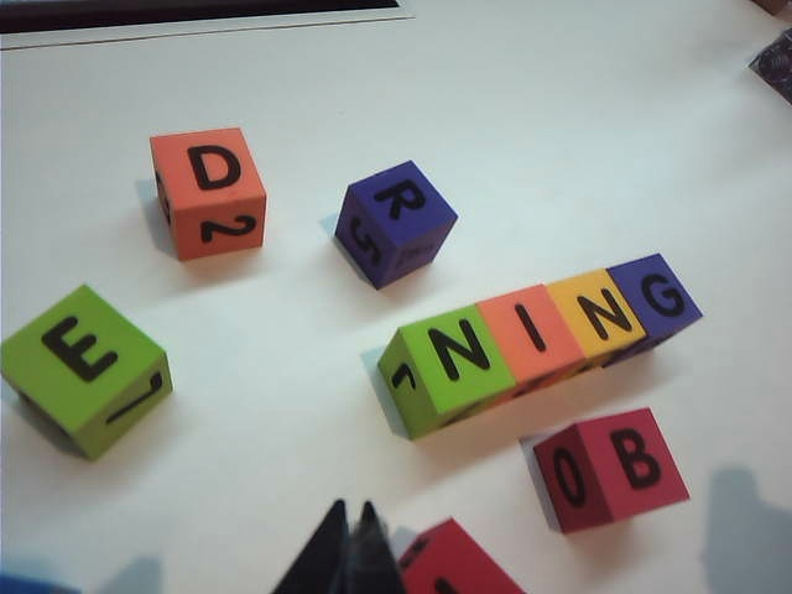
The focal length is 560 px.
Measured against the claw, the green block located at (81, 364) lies left.
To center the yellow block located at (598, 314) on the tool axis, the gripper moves 5 in right and 4 in down.
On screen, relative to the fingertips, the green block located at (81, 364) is higher.
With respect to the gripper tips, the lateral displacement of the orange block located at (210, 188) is 4 in left.
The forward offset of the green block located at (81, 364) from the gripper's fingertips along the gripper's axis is 5 in.
